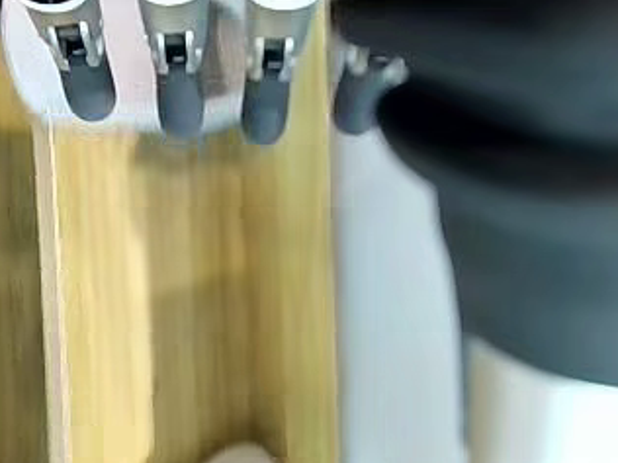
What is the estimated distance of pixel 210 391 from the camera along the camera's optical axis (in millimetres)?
475

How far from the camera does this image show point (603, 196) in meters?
0.050

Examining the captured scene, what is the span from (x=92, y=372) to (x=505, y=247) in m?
0.351

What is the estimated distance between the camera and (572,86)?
47 millimetres

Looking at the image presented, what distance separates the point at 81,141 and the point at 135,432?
0.192 m

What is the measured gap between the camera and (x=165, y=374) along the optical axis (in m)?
0.425

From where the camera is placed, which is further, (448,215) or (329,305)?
(329,305)

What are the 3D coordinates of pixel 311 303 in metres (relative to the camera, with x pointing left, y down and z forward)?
(-0.001, 0.060, 0.507)

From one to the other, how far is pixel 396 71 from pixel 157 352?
0.348 meters

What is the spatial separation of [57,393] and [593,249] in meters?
0.355

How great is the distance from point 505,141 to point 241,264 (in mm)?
466

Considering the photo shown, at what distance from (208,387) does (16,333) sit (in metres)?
0.164

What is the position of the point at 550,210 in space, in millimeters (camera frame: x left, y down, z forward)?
(-20, -2, 51)

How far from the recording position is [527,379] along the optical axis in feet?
0.208

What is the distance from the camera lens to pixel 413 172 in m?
0.062

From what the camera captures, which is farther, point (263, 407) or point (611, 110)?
point (263, 407)

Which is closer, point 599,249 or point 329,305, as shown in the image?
point 599,249

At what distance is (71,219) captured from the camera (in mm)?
347

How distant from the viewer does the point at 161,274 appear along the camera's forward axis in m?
0.421

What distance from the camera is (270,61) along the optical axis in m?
0.156

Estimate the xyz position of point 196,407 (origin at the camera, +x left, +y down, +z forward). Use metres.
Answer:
(0.086, 0.133, 0.459)
